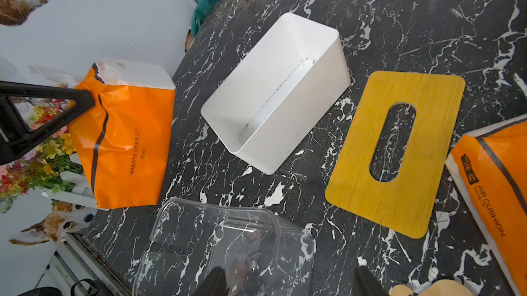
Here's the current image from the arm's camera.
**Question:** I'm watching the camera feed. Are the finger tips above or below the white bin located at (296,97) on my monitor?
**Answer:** below

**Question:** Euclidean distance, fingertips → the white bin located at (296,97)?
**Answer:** 256 mm

